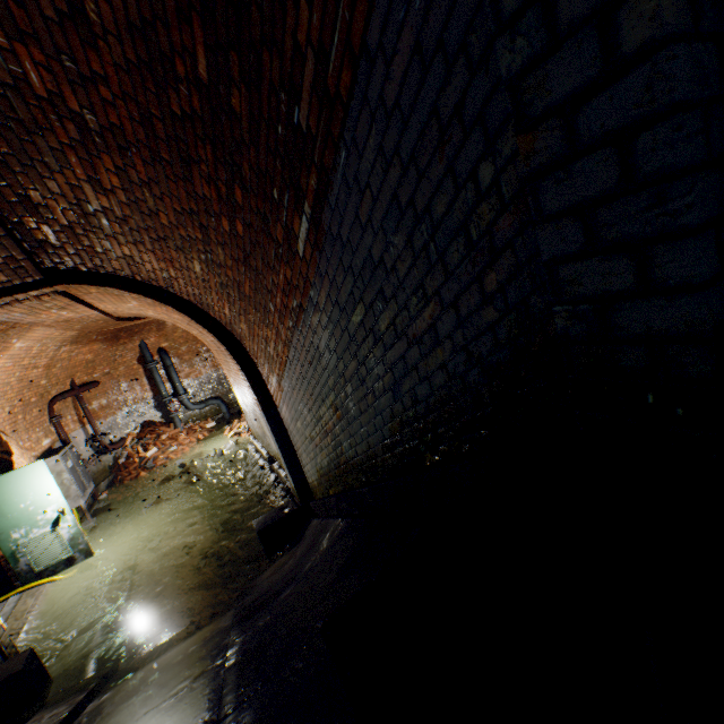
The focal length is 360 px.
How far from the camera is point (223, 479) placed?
890 cm

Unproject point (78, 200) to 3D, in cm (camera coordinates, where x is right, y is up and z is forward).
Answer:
(-263, 150, 336)

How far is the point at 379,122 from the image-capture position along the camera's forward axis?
1.38 meters

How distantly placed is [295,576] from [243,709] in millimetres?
1898

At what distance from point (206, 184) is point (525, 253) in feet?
8.90

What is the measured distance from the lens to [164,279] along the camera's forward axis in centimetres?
443

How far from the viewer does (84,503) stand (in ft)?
28.1

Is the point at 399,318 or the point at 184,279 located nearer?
the point at 399,318

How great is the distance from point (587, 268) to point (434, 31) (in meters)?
0.87

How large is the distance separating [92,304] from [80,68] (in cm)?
485

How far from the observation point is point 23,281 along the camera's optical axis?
3930 mm

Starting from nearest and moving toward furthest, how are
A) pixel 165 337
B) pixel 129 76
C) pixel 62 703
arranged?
1. pixel 129 76
2. pixel 62 703
3. pixel 165 337

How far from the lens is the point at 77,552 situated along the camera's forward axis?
686 cm

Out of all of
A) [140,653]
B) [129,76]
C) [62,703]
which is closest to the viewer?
[129,76]

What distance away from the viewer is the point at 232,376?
8750 millimetres

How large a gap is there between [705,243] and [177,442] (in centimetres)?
1373

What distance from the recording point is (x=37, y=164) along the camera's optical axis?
9.83 feet

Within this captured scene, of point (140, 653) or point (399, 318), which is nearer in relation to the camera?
point (399, 318)

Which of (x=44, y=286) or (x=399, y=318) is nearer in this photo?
(x=399, y=318)

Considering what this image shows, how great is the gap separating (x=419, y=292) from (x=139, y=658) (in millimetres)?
6132

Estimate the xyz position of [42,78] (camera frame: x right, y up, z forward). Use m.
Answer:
(-2.15, 1.91, 2.43)

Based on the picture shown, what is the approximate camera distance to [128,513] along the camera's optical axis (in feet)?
28.7

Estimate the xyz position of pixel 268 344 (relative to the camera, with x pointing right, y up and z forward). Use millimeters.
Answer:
(-1078, 202, 4180)
